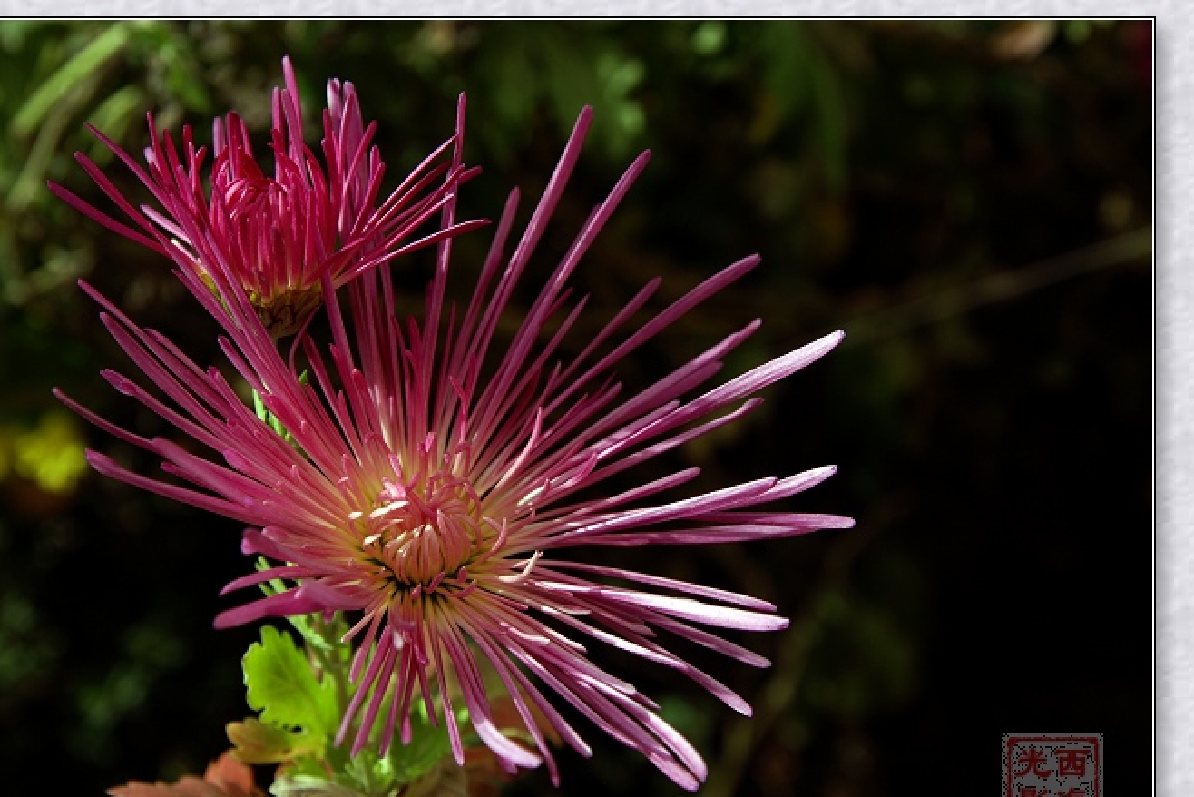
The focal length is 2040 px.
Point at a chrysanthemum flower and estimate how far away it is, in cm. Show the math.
Location: (472, 491)
Endpoints: (107, 371), (782, 621)
Span in the image = √((782 - 107)² + (621 - 371)²) = 720 px
Physical span ≈ 11.0 cm
Distance from the camera = focal length · physical span / span in the image = 2040 · 11.0 / 720 = 31.2 cm
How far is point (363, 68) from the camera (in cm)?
45.8
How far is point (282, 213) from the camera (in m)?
0.296
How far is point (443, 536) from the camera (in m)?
0.310
